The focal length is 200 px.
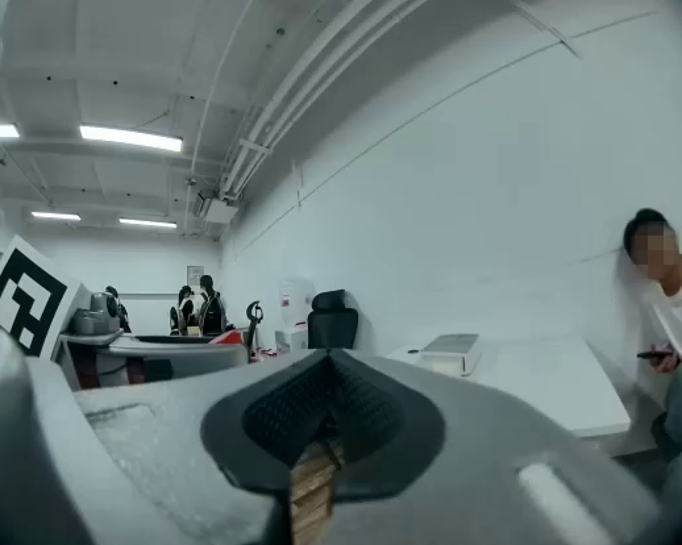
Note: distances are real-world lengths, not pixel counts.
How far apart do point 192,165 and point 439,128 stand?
282.7 centimetres

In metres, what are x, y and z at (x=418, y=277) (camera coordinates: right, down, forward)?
(0.448, 0.032, 1.124)

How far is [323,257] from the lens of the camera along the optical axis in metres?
1.747

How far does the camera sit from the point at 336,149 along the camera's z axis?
63.17 inches

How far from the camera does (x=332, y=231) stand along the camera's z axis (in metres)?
1.654

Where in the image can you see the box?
[452, 350]

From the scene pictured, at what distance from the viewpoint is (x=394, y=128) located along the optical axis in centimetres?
116.8

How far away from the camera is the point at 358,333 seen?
57.48 inches

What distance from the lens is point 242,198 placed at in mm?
3540

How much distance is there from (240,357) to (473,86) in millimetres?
1551

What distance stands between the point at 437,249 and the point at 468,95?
3.116ft

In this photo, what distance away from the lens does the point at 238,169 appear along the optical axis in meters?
2.275

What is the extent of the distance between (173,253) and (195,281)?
0.958 meters

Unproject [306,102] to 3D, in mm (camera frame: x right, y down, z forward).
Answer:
(-308, -1541, 1409)

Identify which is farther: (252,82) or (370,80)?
(252,82)

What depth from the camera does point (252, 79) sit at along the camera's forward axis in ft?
5.279

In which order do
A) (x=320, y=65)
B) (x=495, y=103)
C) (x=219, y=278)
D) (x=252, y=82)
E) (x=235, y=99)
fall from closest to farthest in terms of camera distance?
(x=495, y=103)
(x=320, y=65)
(x=252, y=82)
(x=235, y=99)
(x=219, y=278)

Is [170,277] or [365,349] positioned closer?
[365,349]
